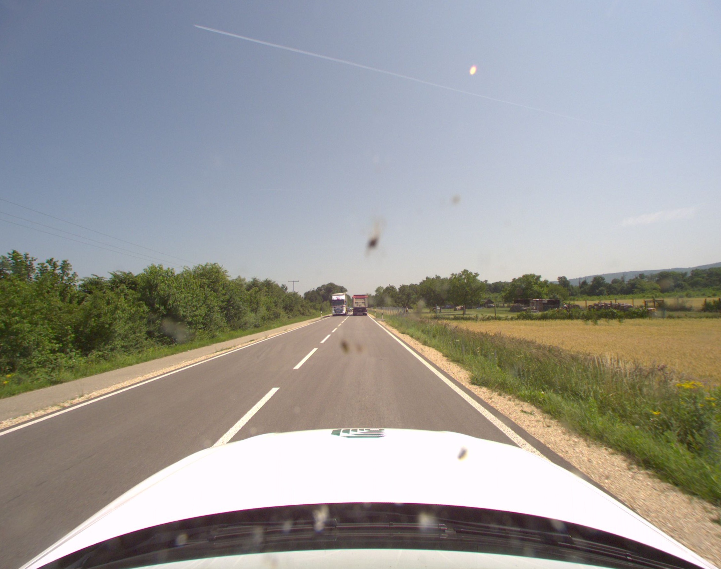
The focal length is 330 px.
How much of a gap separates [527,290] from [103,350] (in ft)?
246

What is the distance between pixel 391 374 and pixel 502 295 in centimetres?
7737

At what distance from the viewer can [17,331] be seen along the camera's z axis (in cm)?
885

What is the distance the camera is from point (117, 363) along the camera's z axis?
11.1 meters

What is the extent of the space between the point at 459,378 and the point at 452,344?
371cm

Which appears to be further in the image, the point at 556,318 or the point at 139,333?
the point at 556,318

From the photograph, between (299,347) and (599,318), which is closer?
(299,347)

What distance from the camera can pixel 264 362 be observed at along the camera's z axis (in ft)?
30.7

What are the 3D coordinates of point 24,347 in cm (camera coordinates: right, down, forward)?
(-984, 181, 920)

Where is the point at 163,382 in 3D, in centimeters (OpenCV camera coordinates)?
(-447, 220, 715)

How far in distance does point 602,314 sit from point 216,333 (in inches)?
1349

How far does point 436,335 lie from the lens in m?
15.4

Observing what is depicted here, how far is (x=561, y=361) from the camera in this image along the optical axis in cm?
609

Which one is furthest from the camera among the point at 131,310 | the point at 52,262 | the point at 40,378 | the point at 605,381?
the point at 52,262

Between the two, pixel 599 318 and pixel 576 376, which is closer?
pixel 576 376

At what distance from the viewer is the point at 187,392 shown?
6.15 m

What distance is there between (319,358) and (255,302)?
22.5m

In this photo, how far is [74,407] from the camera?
17.8 feet

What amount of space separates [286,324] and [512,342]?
32.1 m

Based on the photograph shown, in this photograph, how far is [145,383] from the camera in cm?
714

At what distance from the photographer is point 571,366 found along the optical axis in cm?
583

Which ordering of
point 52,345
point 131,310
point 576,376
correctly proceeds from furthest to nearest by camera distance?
point 131,310 > point 52,345 > point 576,376

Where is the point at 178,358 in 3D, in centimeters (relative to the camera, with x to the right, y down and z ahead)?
(-724, 293, 1262)
